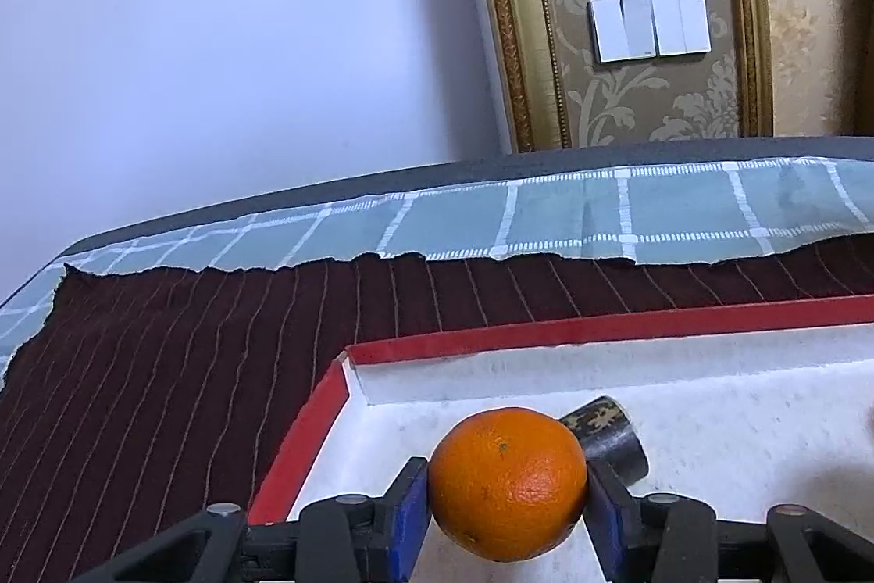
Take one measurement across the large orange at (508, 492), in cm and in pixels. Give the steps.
True span ≈ 3.8 cm
Endpoints: (499, 409), (516, 560)
Apparent span = √((516 - 499)² + (560 - 409)²) = 152 px
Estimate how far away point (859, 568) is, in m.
0.07
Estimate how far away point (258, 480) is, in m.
0.24
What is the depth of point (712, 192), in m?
0.42
